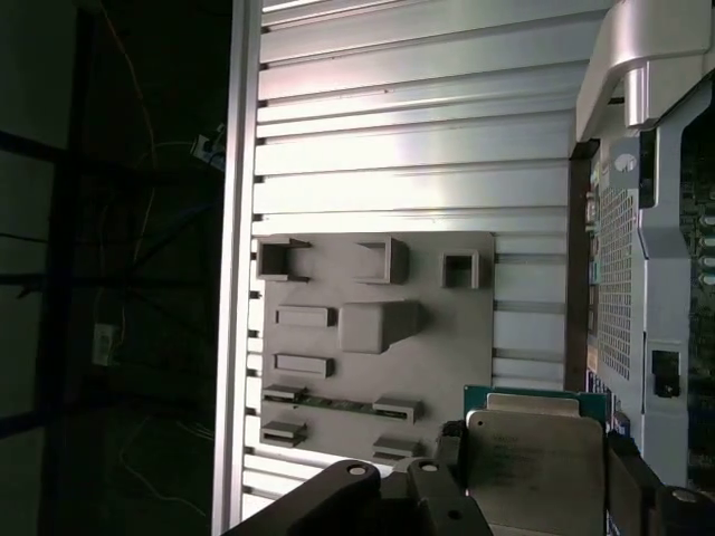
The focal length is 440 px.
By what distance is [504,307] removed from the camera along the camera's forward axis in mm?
340

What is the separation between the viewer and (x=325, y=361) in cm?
36.9

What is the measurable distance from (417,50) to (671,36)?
0.227m

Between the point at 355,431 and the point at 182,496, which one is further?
the point at 182,496

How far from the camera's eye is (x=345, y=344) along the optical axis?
243mm

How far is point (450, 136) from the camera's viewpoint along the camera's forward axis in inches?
14.06

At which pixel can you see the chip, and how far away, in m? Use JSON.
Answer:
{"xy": [535, 470], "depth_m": 0.150}

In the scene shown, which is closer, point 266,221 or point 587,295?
point 587,295

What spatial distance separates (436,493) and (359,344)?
13.6cm

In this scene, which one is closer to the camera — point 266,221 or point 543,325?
point 543,325

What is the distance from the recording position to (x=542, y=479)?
148 millimetres

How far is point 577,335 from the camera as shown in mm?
312

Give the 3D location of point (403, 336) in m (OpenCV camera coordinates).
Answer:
(0.033, 0.042, 0.306)

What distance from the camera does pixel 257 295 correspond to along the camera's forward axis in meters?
0.420

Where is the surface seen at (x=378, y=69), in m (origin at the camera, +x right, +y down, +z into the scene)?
(0.020, -0.180, 0.383)

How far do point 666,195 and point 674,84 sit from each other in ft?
0.149

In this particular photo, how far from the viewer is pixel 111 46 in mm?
1558

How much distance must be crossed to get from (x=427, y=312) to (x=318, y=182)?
150 millimetres
